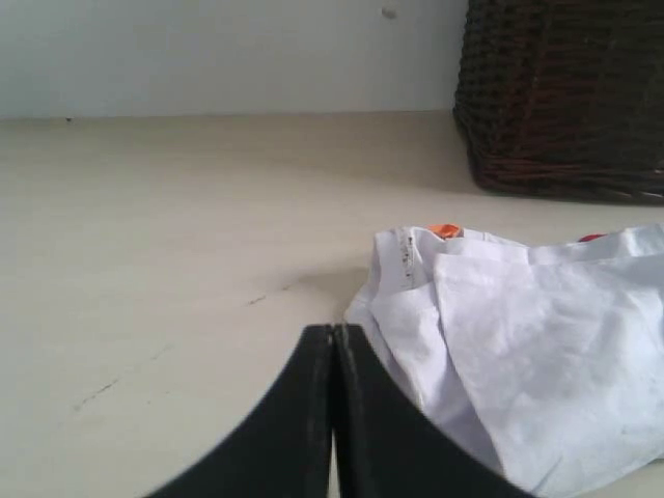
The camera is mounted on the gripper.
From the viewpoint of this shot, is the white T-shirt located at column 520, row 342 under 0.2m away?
No
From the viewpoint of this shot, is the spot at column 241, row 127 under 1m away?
Yes
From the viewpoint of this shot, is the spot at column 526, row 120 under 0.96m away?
Yes
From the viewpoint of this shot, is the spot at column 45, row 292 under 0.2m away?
No
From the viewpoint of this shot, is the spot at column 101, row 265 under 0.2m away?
No
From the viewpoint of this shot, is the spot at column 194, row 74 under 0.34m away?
No
